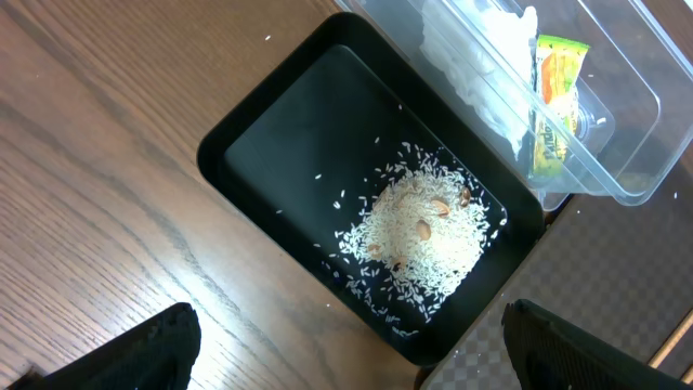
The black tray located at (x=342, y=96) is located twenty-seven centimetres from the end effector's fingertips.
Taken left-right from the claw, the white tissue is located twelve centimetres to the right.
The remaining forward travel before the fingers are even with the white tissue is twenty-five centimetres.
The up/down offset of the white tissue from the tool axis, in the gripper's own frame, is two centimetres up.
